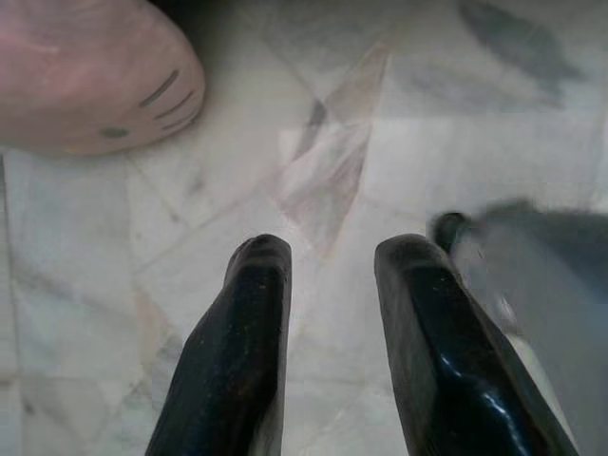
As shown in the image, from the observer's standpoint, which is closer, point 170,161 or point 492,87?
point 492,87

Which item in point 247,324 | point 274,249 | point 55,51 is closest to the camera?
point 247,324

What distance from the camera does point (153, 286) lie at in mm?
683

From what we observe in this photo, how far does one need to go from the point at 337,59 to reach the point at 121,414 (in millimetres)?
759

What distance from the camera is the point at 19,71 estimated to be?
408 millimetres

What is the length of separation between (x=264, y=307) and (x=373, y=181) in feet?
1.86

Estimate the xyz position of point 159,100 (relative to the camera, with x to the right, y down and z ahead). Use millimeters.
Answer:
(-199, -171, 515)

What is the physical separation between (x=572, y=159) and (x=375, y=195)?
29.6 centimetres

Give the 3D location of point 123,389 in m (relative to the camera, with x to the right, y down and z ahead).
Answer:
(-0.347, 0.308, 0.717)

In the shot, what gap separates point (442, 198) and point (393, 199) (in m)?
0.07

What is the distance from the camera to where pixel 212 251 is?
661 millimetres

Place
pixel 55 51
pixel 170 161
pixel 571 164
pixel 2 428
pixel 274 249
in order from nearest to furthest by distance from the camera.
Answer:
pixel 274 249
pixel 55 51
pixel 571 164
pixel 170 161
pixel 2 428

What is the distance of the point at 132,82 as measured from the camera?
461 mm

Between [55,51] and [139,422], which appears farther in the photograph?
[139,422]

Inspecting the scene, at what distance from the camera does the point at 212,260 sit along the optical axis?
66.2 centimetres

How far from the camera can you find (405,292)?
2.82 inches

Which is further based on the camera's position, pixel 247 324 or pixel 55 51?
pixel 55 51

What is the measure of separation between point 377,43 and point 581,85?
0.31 metres

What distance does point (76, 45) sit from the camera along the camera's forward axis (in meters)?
0.40

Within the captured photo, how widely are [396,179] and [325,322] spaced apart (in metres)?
0.26

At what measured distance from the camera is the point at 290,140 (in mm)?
635

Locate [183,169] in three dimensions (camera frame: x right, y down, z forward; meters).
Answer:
(-0.213, -0.099, 0.664)

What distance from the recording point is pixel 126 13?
0.41 m
